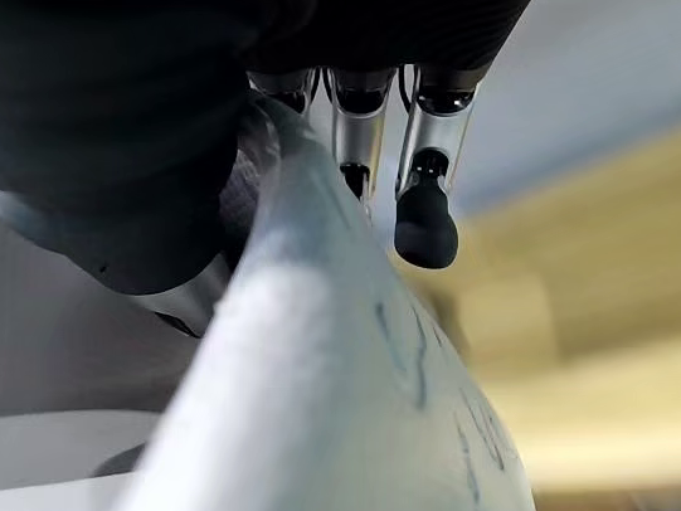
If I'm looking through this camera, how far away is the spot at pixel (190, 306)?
8.0 cm
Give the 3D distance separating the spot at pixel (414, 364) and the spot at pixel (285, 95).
9.2 cm
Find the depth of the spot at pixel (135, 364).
13.7 cm
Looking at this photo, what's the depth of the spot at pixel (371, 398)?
6.1 cm
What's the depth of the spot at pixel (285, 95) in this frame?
12.4 cm
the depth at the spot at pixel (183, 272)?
6.9 cm
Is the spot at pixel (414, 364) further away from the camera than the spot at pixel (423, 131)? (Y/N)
N
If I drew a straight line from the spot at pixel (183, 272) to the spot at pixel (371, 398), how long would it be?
3.9 cm
